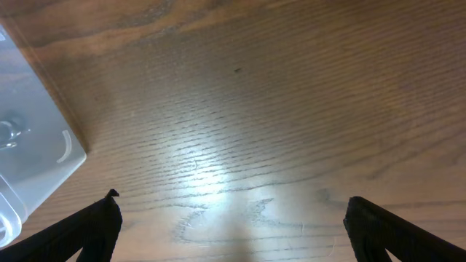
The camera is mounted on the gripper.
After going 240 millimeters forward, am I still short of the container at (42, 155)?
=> nope
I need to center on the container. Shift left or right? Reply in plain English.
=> The side of the gripper that the container is on is the left.
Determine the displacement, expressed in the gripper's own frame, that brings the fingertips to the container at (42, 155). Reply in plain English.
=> In the end effector's frame, the offset from the fingertips to the container at (42, 155) is 197 millimeters left, 54 millimeters down and 138 millimeters forward.
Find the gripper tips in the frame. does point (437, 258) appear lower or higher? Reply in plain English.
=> In the frame, point (437, 258) appears lower than the gripper tips.
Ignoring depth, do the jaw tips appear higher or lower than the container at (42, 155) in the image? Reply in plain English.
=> The jaw tips are lower in the image.
